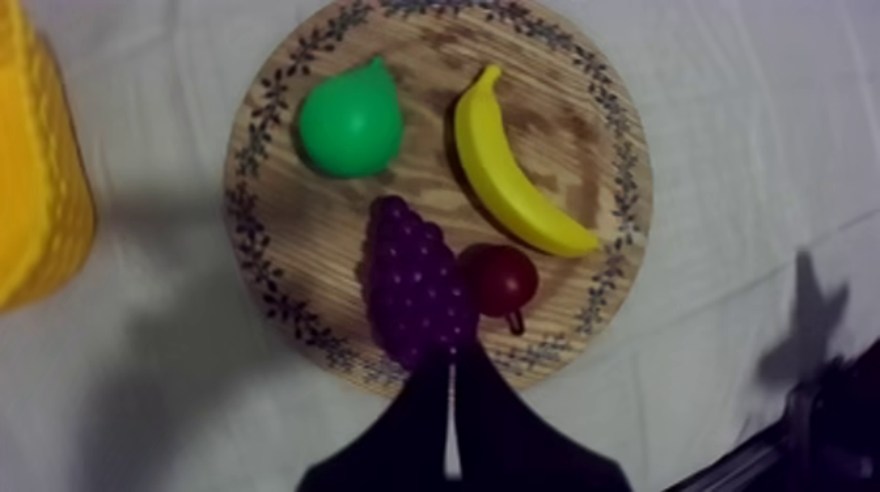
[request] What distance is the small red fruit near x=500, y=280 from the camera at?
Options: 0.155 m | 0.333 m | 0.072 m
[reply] 0.333 m
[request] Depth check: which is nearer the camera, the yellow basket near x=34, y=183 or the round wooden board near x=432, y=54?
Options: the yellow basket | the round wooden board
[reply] the yellow basket
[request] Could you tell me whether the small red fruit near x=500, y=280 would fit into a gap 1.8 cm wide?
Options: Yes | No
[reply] No
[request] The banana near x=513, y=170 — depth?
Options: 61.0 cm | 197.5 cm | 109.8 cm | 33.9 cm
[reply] 33.9 cm
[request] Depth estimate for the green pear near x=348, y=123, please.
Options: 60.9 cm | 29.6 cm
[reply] 29.6 cm
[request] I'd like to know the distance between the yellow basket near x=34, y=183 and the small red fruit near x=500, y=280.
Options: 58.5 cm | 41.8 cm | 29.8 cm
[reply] 29.8 cm
